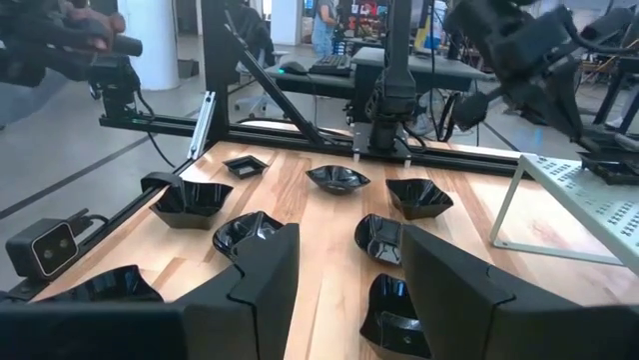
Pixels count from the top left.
> Determine whether the point at (403,53) is located at a distance greater than 30 cm from the camera.
Yes.
> What's the distance to the point at (272,269) from the camera position? A rough figure will do.
Roughly 7 cm from the viewpoint.
> how much deeper in the frame is the point at (481,166) than the point at (310,334)
A rough figure will do.
38 cm, approximately.
> camera to the point at (318,109) distance pls
A rough figure will do.
I'd say 126 cm.
> How long would a straight line from the point at (481,166) to the point at (403,53) be? A rough figure will do.
roughly 29 cm
> Depth of the point at (186,104) from the viewer? A rough figure will do.
Roughly 343 cm.
> i need the depth for the point at (372,59)
A rough figure will do.
The depth is 118 cm.
